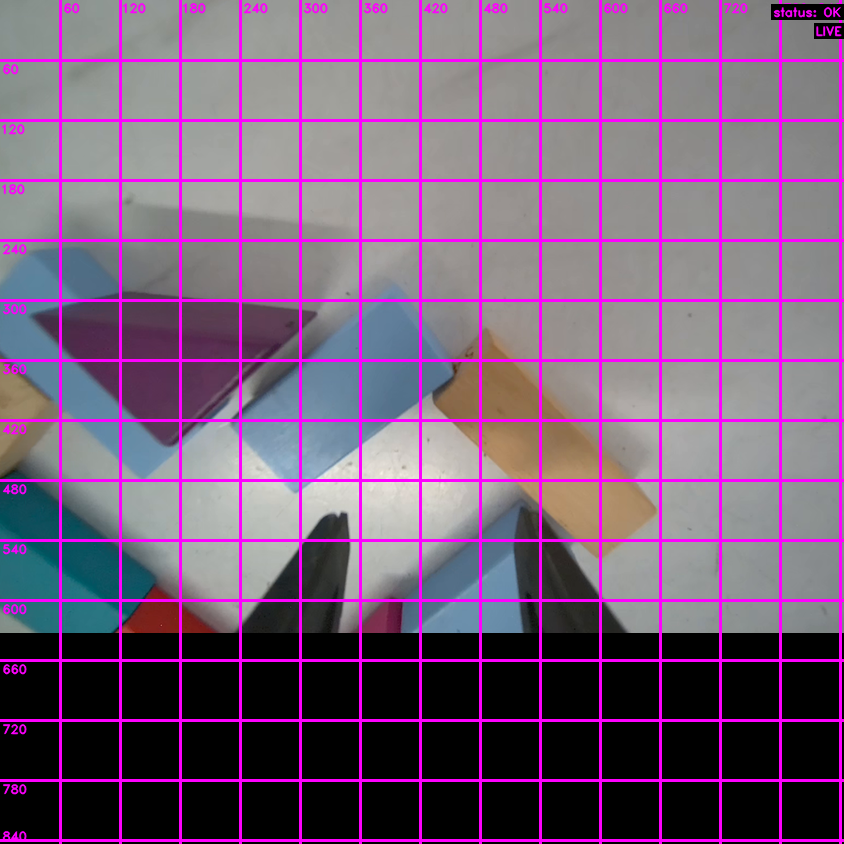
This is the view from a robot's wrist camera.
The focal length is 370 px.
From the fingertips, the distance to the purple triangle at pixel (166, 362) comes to 7.6cm.
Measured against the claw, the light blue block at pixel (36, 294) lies left.
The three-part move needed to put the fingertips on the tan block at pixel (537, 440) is 2.9cm right, 1.3cm up and 1.9cm forward.
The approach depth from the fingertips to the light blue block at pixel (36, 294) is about 2.4cm.
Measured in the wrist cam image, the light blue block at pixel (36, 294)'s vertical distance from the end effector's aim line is 5.3cm up.
